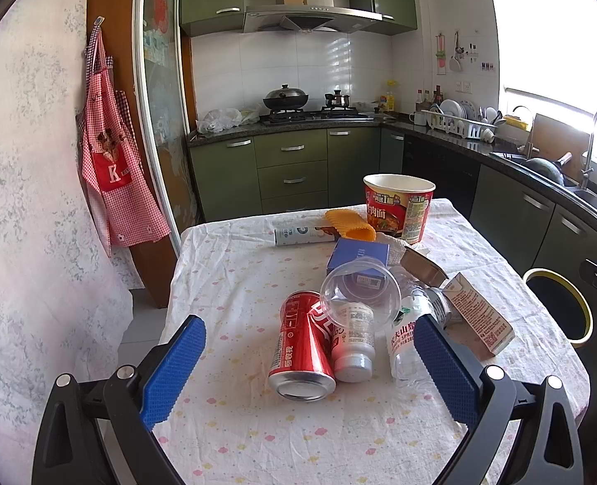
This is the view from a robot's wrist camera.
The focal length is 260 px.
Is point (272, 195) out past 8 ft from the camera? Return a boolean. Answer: False
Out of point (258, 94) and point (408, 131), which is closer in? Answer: point (408, 131)
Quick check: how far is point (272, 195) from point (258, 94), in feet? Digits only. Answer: 2.8
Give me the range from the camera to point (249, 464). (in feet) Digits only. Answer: 0.5
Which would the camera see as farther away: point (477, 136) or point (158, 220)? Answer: point (477, 136)
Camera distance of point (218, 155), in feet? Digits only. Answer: 4.7
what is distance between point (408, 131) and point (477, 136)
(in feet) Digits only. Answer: 1.4
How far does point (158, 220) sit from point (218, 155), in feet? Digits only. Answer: 2.3
